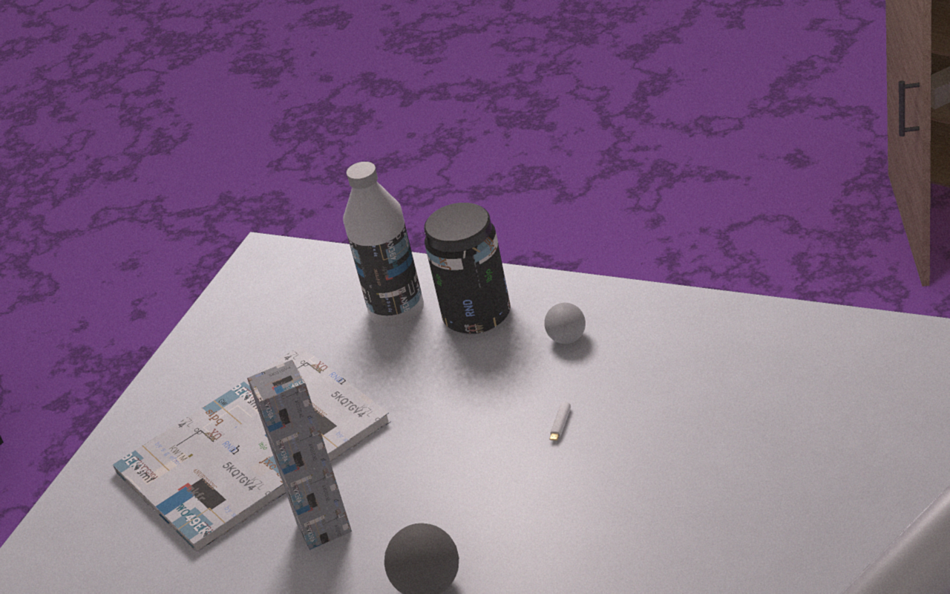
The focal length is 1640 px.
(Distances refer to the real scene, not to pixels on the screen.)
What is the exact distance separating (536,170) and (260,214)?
62.4 cm

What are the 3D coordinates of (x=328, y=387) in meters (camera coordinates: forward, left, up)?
(1.691, 0.151, -0.094)

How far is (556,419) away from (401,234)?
26.9 centimetres

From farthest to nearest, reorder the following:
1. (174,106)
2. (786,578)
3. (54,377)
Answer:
(174,106), (54,377), (786,578)

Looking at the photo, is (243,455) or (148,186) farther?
(148,186)

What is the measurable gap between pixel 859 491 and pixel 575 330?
1.137 ft

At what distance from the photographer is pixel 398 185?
3651 millimetres

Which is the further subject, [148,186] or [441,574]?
[148,186]

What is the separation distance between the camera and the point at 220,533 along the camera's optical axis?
5.142 ft

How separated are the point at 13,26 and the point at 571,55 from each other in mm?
1664

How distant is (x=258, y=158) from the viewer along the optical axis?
3.839 meters

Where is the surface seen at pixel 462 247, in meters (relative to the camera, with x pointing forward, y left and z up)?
(1.665, 0.013, 0.050)

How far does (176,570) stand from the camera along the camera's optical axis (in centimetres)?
154.3

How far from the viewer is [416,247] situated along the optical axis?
3459 mm

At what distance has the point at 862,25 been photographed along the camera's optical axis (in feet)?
12.617

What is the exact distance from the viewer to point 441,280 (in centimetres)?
169.9

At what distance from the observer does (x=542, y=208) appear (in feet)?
11.461
